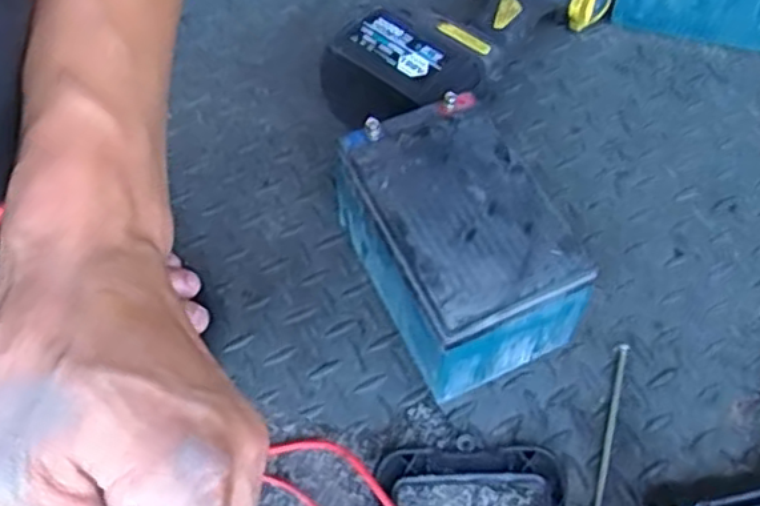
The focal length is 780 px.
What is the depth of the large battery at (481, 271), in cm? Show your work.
Edge pixels: (399, 115), (530, 363)
True span ≈ 18.3 cm
Span in pixels = √((530 − 399)² + (363 − 115)²) = 280 px
Distance from the camera = focal length × true span / span in pixels = 780 × 18.3 / 280 = 51.0 cm
